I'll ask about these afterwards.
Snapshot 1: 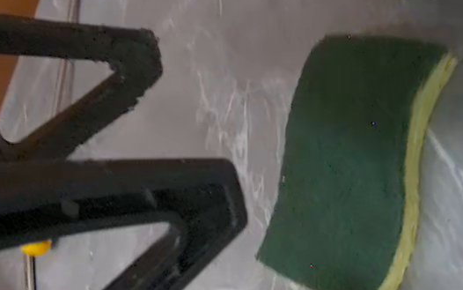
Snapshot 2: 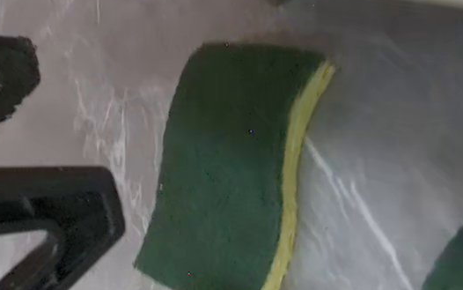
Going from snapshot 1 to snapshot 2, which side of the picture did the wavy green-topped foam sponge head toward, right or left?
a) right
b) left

b

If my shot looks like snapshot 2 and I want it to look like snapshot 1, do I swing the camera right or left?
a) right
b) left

b

